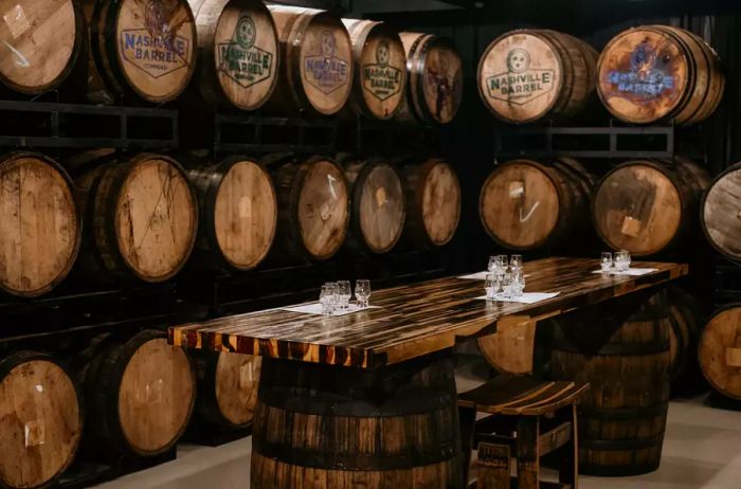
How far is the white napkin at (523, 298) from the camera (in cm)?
509.0
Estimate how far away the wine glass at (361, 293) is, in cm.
467.2
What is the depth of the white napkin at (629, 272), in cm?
621.7
